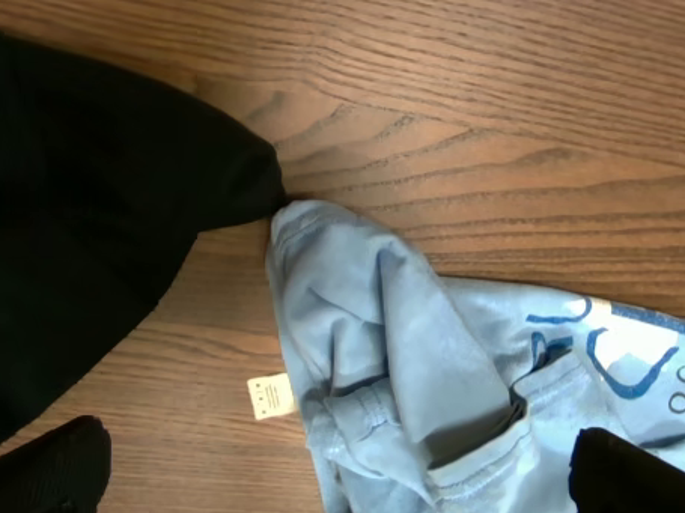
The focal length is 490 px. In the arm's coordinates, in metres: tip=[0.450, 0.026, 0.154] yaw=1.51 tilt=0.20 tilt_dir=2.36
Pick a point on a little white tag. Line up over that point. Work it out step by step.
Little white tag: at (270, 388)
Going straight down, the gripper lands at: (304, 261)
Error right in the picture ≈ -0.018 m
Error up in the picture ≈ -0.083 m
Picture right, in the arm's axes = (cos(yaw), sin(yaw)) = (cos(1.51), sin(1.51)) = (0.061, 0.998)
Picture up, in the arm's axes = (-sin(yaw), cos(yaw)) = (-0.998, 0.061)
Move = error right × picture right + error up × picture up = -0.018 × (0.061, 0.998) + (-0.083) × (-0.998, 0.061) = (0.082, -0.023) m
New position = tip + move = (0.450, 0.026) + (0.082, -0.023) = (0.532, 0.003) m
Length of the move = √(0.082² + (-0.023)²) = 0.085 m
Lined up before moving (within 0.02 m)? 0.085 ≥ 0.02, so no
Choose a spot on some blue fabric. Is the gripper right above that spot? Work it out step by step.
Blue fabric: at (456, 370)
Going straight down, the gripper lands at: (304, 261)
Error right in the picture ≈ 0.070 m
Error up in the picture ≈ -0.052 m
Picture right, in the arm's axes = (cos(yaw), sin(yaw)) = (cos(1.51), sin(1.51)) = (0.061, 0.998)
Picture up, in the arm's axes = (-sin(yaw), cos(yaw)) = (-0.998, 0.061)
Move = error right × picture right + error up × picture up = 0.070 × (0.061, 0.998) + (-0.052) × (-0.998, 0.061) = (0.056, 0.067) m
New position = tip + move = (0.450, 0.026) + (0.056, 0.067) = (0.506, 0.093) m
Length of the move = √(0.056² + 0.067²) = 0.087 m
Lined up (within 0.02 m)? 0.087 ≥ 0.02, so no
